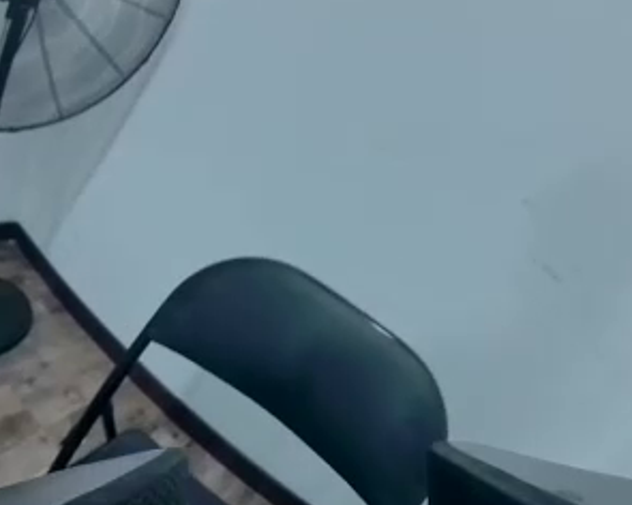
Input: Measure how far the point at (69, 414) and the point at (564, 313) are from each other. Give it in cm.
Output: 129.7cm
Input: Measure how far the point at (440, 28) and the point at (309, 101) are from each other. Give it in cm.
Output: 32.0cm
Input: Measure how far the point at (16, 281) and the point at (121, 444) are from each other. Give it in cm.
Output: 104.8cm
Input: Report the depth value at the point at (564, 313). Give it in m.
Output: 0.572m
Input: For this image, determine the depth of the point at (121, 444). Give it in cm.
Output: 43.5cm
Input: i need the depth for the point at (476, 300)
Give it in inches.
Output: 24.7in
